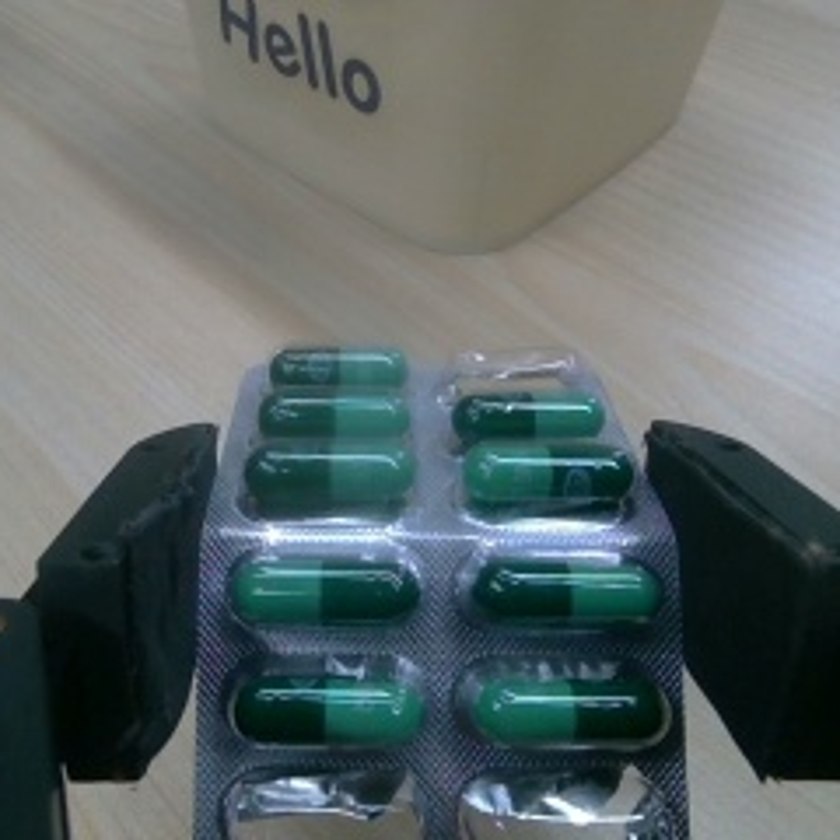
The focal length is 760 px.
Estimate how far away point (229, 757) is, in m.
0.076
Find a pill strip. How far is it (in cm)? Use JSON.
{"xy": [432, 579], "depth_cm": 7.7}
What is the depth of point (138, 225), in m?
0.247
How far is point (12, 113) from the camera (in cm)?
29.1
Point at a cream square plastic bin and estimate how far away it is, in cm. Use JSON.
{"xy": [495, 106], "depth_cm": 19.7}
